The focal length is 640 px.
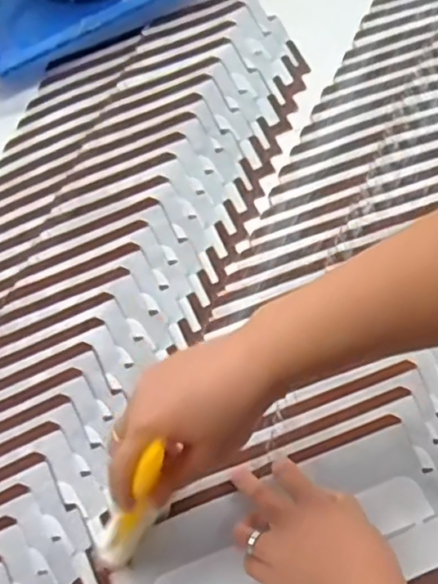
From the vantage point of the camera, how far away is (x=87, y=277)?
0.569m

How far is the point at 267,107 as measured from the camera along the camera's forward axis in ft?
2.079

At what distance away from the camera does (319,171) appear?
1.979 feet

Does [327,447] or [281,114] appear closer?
[327,447]

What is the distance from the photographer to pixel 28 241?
58.6cm

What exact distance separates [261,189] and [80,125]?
0.597 feet

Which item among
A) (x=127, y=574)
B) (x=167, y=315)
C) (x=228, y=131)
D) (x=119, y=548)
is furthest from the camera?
(x=228, y=131)

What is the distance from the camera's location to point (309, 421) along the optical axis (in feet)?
1.650

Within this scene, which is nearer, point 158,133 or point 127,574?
point 127,574

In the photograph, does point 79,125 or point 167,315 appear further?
point 79,125

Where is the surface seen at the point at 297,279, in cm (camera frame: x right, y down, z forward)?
(6.9, -1.0, 55.2)

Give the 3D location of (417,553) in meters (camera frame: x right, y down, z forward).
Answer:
(0.147, 0.194, 0.452)

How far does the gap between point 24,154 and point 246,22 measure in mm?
261

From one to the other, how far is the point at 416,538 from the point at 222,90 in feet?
1.460

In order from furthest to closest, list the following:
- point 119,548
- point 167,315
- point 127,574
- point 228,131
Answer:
point 228,131 > point 167,315 > point 127,574 > point 119,548

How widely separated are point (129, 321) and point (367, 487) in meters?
0.238

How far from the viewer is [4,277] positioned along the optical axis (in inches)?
22.62

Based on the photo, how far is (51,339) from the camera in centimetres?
54.6

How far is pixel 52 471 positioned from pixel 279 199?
306 mm

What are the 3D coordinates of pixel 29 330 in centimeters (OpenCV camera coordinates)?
(-15.7, 3.4, 55.1)

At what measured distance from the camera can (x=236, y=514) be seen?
0.472 meters

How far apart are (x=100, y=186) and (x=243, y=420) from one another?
0.328 m

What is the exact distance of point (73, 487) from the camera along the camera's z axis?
496 millimetres
